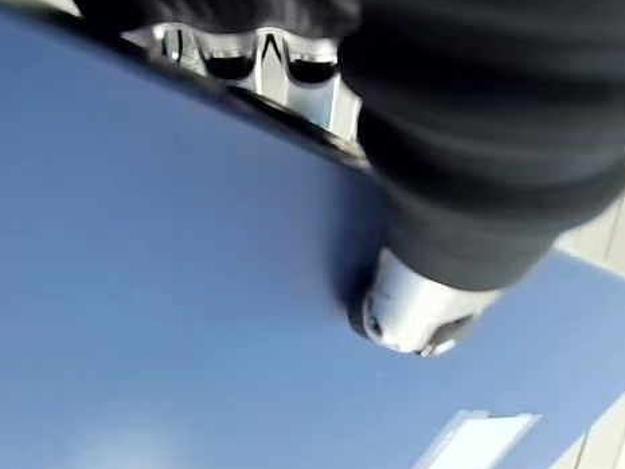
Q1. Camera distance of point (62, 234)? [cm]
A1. Around 7 centimetres

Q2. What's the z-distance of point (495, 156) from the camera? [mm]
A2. Around 59 millimetres

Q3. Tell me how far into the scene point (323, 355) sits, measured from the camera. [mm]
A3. Around 104 millimetres

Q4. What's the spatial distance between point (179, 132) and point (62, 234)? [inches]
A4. Around 1 inch

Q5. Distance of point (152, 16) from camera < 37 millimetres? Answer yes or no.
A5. No

